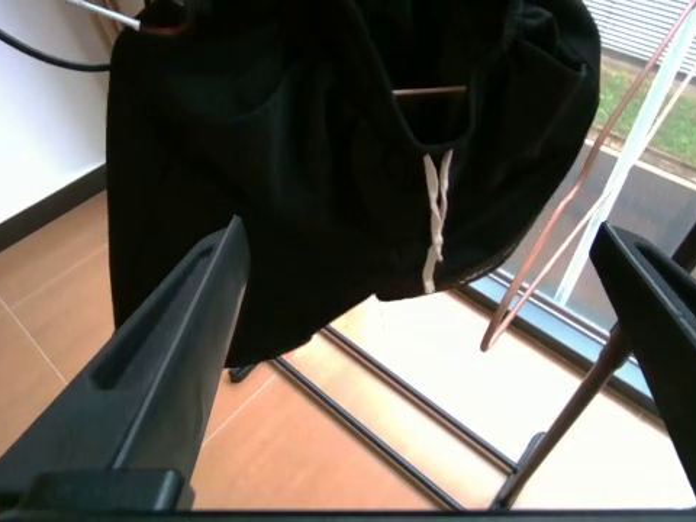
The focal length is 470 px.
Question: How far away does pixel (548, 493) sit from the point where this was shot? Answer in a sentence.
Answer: The camera is separated from pixel (548, 493) by 1.08 m.

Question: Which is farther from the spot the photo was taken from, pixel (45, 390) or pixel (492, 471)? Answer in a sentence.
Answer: When pixel (45, 390) and pixel (492, 471) are compared by camera distance, the farther is pixel (45, 390).

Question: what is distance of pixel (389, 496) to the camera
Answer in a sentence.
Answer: The distance between the lens and pixel (389, 496) is 1.09 m.

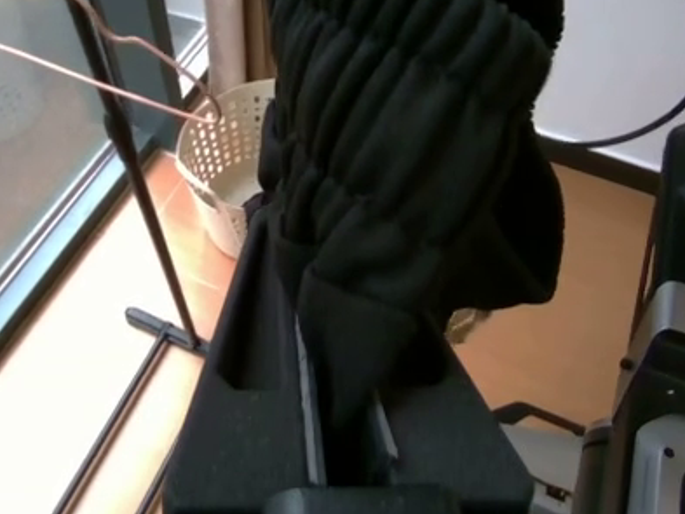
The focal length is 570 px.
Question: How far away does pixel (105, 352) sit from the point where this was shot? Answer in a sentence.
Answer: The camera is separated from pixel (105, 352) by 1.32 m.

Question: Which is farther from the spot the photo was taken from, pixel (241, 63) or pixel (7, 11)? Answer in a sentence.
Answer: When pixel (241, 63) and pixel (7, 11) are compared by camera distance, the farther is pixel (241, 63).

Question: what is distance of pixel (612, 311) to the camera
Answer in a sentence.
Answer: The distance between the lens and pixel (612, 311) is 1.50 m.

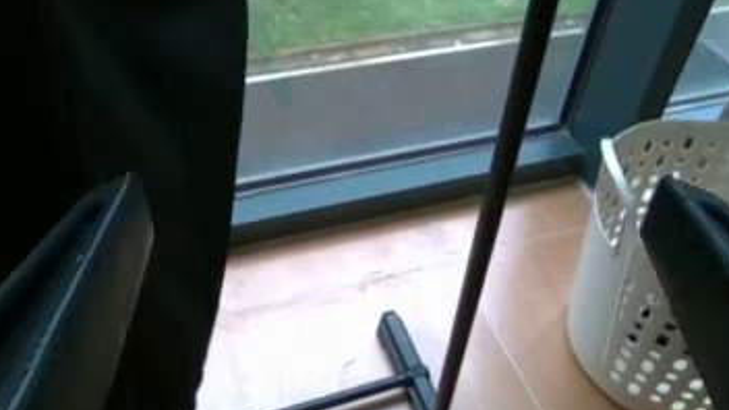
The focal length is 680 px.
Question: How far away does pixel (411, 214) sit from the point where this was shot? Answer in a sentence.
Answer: The camera is separated from pixel (411, 214) by 1.24 m.

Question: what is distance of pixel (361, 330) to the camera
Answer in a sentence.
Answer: The distance between the lens and pixel (361, 330) is 1.05 m.

